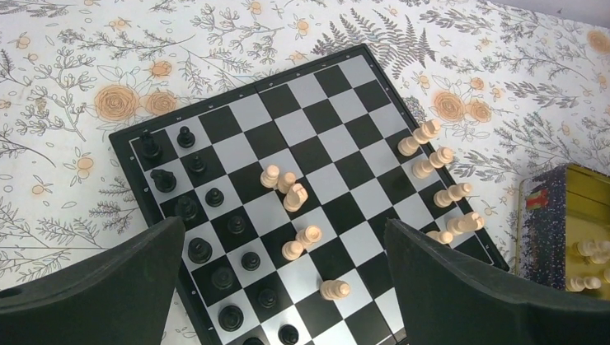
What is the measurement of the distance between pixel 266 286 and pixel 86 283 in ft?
0.735

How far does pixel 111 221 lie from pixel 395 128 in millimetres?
284

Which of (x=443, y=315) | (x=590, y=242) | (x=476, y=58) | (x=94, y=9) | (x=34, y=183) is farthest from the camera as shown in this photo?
(x=476, y=58)

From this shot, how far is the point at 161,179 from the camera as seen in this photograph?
28.0 cm

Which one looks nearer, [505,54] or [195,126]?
[195,126]

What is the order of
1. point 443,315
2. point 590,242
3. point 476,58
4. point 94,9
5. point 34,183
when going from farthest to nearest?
1. point 476,58
2. point 590,242
3. point 94,9
4. point 34,183
5. point 443,315

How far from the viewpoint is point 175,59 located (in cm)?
35.9

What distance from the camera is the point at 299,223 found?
0.315 meters

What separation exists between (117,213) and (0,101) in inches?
5.87

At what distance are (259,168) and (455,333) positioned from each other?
252mm

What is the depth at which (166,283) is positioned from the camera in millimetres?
126

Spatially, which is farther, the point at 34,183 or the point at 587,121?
the point at 587,121

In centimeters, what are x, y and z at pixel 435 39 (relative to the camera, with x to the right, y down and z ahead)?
(16.3, -16.7, 45.2)

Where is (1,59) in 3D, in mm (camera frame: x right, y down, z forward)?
(-283, -105, 319)

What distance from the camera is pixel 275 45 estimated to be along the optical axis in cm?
39.3

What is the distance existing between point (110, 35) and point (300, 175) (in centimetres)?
23.9

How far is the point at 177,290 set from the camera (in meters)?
0.275

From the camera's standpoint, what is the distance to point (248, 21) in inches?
15.59

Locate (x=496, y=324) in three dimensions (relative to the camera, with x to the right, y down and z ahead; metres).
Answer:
(0.039, 0.031, 0.072)

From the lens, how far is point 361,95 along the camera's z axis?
1.238ft

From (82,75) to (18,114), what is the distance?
0.213 ft

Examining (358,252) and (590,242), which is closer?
(358,252)

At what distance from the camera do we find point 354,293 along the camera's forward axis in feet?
1.005
